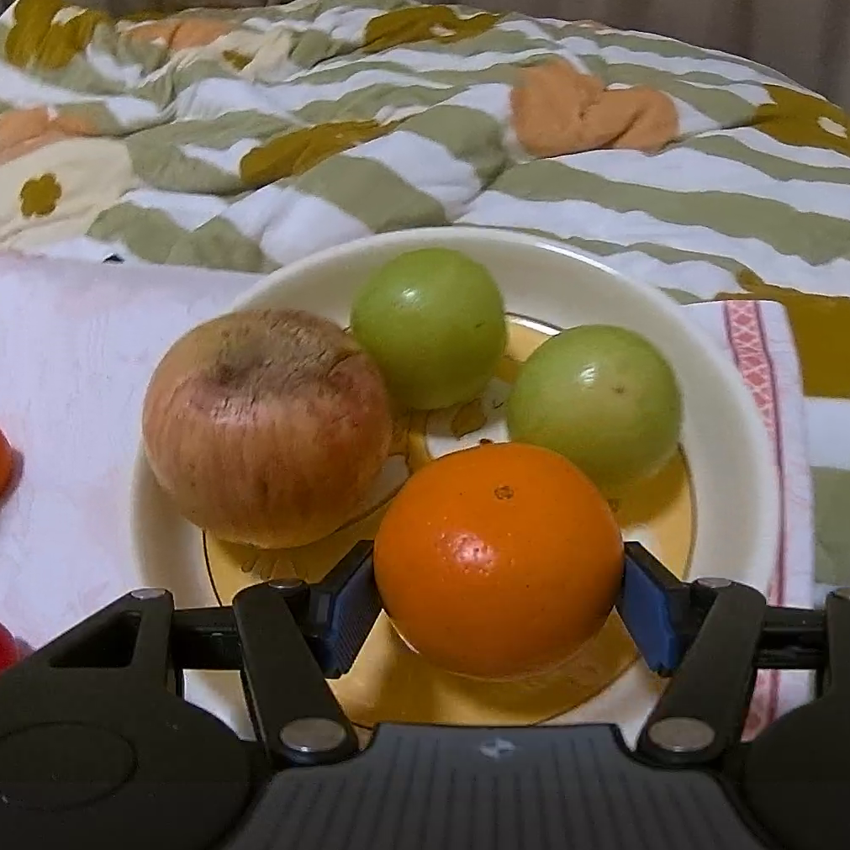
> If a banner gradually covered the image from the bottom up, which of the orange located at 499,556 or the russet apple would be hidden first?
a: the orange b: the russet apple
a: the orange
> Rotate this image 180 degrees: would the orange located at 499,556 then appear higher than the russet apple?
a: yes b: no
a: yes
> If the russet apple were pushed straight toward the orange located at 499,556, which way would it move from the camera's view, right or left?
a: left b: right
b: right
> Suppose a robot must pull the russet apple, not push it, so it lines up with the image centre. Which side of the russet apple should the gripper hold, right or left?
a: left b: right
b: right
